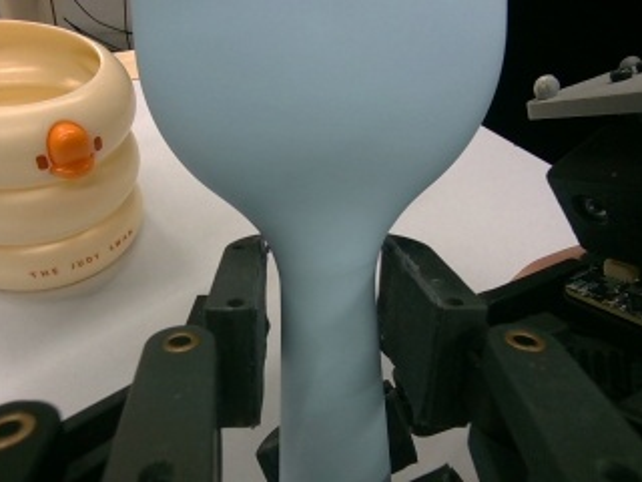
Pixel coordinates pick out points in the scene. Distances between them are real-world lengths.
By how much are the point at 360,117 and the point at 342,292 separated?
0.113 feet

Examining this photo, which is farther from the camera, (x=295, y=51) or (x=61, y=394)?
(x=61, y=394)

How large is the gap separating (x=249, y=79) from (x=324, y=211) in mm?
27

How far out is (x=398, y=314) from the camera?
0.086m

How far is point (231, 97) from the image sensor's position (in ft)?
0.244

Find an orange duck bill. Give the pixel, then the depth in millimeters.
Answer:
(71, 147), 161 millimeters

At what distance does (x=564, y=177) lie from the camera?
0.115m

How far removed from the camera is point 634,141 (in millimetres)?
105

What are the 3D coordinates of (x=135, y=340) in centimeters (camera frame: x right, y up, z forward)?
(-9.1, -4.9, 20.8)

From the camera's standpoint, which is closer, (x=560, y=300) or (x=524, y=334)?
(x=524, y=334)

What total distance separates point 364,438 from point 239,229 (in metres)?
0.200

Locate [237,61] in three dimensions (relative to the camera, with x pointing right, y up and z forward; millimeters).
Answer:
(-14, 30, 72)

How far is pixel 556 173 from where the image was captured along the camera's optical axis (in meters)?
0.118

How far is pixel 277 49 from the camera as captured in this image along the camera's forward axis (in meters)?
0.071

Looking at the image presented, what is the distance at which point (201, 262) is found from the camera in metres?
0.252

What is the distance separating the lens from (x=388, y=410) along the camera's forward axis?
0.120 meters

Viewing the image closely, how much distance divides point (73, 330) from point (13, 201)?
0.070 m

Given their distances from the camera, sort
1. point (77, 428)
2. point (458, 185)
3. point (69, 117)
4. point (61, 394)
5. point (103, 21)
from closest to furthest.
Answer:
point (77, 428), point (69, 117), point (61, 394), point (458, 185), point (103, 21)
